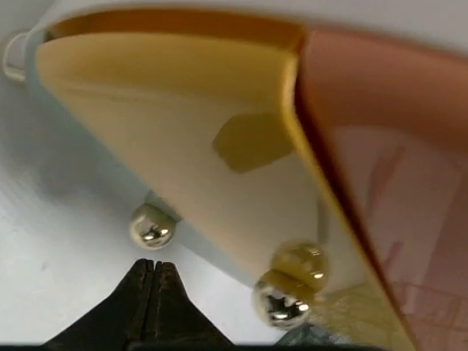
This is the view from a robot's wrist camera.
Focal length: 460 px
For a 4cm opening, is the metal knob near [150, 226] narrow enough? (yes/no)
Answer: Yes.
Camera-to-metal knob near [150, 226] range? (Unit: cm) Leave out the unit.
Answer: 21.6
